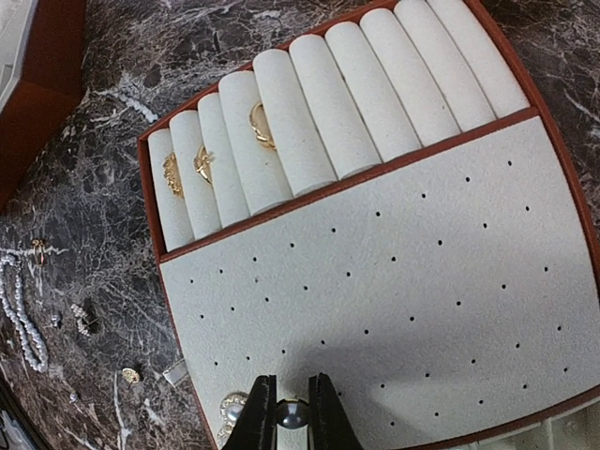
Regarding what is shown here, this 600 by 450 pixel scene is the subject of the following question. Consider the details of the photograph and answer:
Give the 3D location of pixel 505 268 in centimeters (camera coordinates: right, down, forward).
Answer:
(6.1, 1.2, 7.7)

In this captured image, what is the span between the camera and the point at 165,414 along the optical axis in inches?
6.01

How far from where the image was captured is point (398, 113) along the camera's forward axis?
0.303 feet

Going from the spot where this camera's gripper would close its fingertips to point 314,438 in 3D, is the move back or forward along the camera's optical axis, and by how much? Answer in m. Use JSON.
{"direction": "back", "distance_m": 0.032}

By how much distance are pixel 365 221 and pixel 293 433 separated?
61mm

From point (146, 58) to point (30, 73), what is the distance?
0.10 meters

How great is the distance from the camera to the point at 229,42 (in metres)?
0.15

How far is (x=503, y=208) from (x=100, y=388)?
250mm

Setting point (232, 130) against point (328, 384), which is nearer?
point (328, 384)

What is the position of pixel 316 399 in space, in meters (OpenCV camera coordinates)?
(0.007, 0.046, 0.076)

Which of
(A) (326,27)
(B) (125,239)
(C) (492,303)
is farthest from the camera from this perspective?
(B) (125,239)

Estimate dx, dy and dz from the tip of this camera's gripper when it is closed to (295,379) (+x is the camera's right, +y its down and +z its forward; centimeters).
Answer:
(0.1, -0.1, 0.5)

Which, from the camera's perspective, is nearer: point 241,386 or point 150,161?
point 241,386

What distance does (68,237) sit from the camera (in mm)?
199

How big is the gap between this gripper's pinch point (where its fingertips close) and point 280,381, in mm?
9

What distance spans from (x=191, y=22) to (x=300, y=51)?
0.11 metres

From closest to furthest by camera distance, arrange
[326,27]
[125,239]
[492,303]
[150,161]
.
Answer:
[492,303]
[326,27]
[150,161]
[125,239]

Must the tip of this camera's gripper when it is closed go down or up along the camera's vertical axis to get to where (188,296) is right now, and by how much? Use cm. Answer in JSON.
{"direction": "up", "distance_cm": 2.5}

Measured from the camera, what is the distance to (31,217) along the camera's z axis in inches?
9.21

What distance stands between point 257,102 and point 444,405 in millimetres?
120

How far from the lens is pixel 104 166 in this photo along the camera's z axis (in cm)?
18.4

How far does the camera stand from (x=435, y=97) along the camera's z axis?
0.09 meters

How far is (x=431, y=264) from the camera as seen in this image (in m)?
0.09

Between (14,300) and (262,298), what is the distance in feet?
1.07

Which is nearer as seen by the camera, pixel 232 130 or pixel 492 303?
pixel 492 303

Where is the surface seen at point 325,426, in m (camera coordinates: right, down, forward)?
(0.008, 0.046, 0.064)

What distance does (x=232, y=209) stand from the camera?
11.4 centimetres
